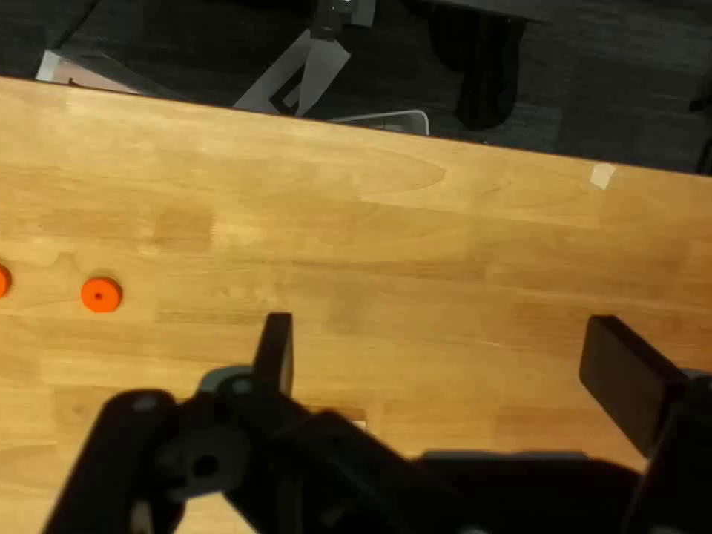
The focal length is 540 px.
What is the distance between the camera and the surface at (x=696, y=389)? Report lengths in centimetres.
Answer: 11.7 cm from the camera.
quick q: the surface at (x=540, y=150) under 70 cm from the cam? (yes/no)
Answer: no
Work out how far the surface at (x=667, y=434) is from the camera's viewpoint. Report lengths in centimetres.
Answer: The camera is 9.4 cm from the surface at (x=667, y=434).
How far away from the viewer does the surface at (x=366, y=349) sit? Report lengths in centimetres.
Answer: Looks like 61.0 cm.
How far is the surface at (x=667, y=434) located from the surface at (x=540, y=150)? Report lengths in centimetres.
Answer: They're about 146.0 cm apart.
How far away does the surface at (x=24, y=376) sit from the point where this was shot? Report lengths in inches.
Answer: Somewhere near 21.7 in.
